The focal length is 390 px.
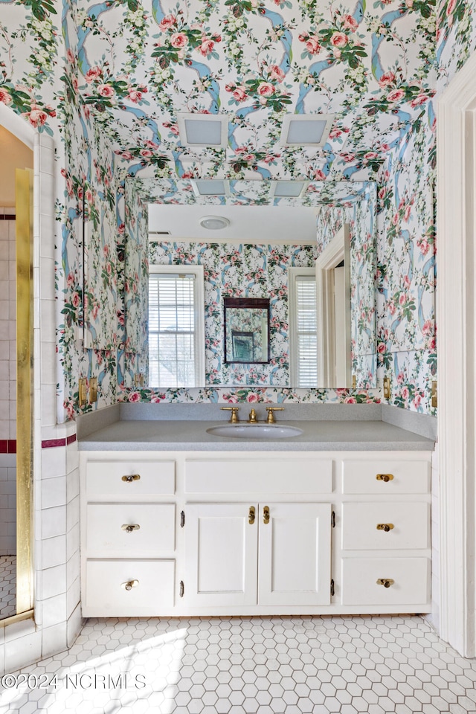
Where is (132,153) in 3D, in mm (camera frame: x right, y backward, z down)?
(-543, -1997, -1042)

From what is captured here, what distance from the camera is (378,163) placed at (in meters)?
2.09

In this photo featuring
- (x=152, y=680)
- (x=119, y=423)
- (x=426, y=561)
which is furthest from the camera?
(x=119, y=423)

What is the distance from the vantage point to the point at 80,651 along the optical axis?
1492mm

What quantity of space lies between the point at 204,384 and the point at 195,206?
3.33 ft

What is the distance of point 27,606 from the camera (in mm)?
1495

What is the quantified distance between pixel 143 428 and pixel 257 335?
2.60ft

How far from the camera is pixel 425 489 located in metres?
1.66

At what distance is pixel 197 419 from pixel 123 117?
1.52 metres

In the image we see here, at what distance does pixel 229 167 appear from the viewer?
2.07 metres

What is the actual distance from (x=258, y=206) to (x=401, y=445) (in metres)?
1.48

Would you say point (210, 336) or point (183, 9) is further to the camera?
point (210, 336)

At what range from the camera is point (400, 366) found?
1991 mm

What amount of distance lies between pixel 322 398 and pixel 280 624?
111 centimetres

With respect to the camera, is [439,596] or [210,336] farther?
[210,336]

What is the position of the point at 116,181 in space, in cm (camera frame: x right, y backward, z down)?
(-66, -211, -95)

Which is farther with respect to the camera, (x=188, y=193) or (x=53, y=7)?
(x=188, y=193)

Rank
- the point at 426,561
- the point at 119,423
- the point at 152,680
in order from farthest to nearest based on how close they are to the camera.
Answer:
the point at 119,423 → the point at 426,561 → the point at 152,680

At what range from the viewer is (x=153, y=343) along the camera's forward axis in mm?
2176

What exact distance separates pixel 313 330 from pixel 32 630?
1.83 m

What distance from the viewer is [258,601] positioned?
1.64 m

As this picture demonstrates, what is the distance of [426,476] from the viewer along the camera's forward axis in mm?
1658

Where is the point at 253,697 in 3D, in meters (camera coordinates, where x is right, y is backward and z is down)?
(0.05, -1.30, 1.14)
